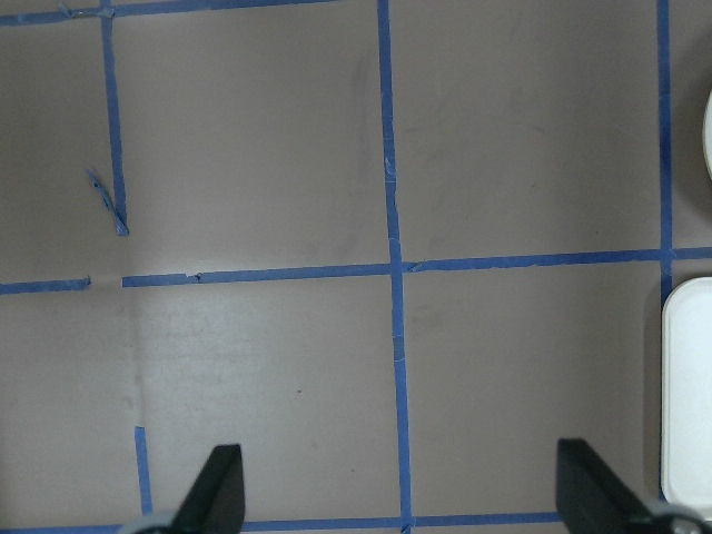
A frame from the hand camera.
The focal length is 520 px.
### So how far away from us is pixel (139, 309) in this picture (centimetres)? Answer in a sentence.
In this image, the depth of pixel (139, 309) is roughly 47.4 centimetres.

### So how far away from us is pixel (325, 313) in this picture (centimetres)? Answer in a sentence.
In this image, the depth of pixel (325, 313) is roughly 47.0 centimetres.

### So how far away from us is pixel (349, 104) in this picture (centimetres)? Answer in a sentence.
In this image, the depth of pixel (349, 104) is roughly 45.3 centimetres.

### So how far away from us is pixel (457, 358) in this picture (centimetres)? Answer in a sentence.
In this image, the depth of pixel (457, 358) is roughly 47.0 centimetres.

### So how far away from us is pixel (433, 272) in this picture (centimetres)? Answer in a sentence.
In this image, the depth of pixel (433, 272) is roughly 46.4 centimetres.

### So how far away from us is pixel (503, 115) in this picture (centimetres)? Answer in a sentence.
In this image, the depth of pixel (503, 115) is roughly 44.9 centimetres.

